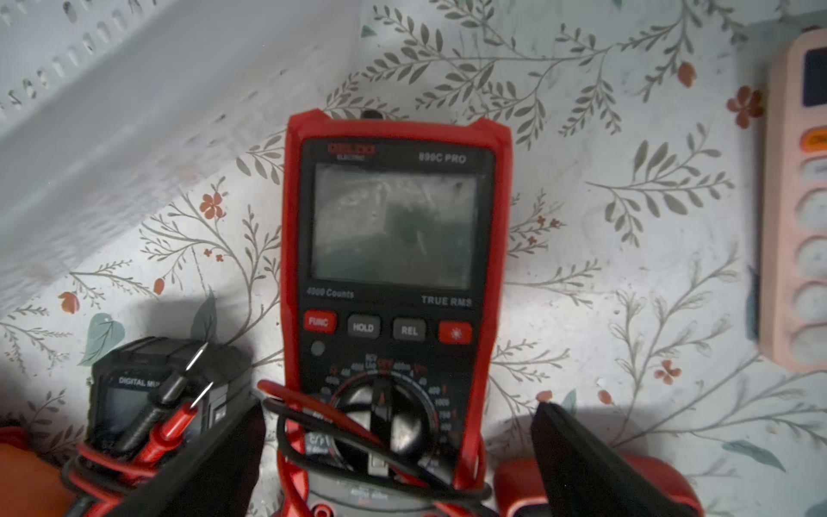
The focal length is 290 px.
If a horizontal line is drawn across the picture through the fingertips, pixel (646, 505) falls below it.
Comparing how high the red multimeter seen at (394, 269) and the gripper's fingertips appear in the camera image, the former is higher.
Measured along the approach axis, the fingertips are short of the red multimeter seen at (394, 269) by 2.5 centimetres.
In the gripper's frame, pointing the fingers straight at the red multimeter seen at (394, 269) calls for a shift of 0.3 centimetres left and 3.9 centimetres up.
